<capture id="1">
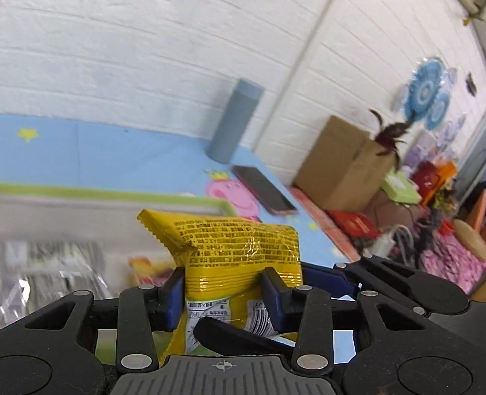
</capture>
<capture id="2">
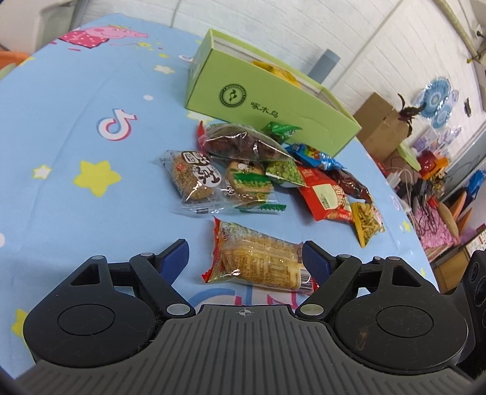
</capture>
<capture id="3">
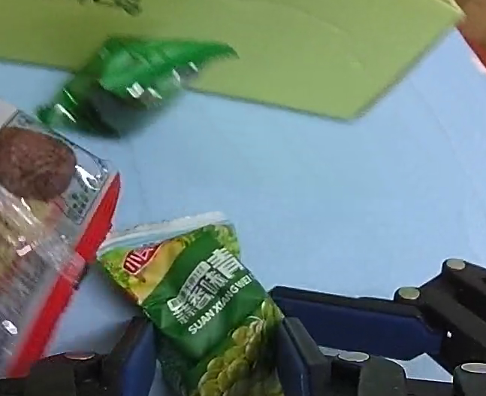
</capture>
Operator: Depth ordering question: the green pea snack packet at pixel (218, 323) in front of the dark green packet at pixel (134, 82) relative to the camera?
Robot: Yep
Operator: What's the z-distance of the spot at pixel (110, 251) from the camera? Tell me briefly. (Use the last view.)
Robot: Roughly 6.1 inches from the viewpoint.
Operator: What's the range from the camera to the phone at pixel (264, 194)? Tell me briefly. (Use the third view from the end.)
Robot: About 23.8 inches from the camera.
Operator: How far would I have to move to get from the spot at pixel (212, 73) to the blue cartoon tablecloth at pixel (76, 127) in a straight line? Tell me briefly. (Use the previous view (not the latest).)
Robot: approx 6.6 inches
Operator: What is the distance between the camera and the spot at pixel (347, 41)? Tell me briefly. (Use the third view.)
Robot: Roughly 10.0 inches from the viewpoint.
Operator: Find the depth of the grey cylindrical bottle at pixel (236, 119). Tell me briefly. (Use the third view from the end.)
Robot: It's about 23.9 inches away.
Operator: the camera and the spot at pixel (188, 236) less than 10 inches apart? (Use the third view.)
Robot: Yep
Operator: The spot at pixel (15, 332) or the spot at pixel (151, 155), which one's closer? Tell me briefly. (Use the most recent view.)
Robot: The spot at pixel (15, 332), I think.
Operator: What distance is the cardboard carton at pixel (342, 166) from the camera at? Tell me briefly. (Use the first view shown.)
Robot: 32.7 inches from the camera.
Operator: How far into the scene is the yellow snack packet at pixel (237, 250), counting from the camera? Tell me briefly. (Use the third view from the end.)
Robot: Around 5.8 inches.
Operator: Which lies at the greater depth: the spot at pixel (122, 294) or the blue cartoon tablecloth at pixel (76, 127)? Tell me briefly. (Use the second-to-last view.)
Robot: The blue cartoon tablecloth at pixel (76, 127) is further.
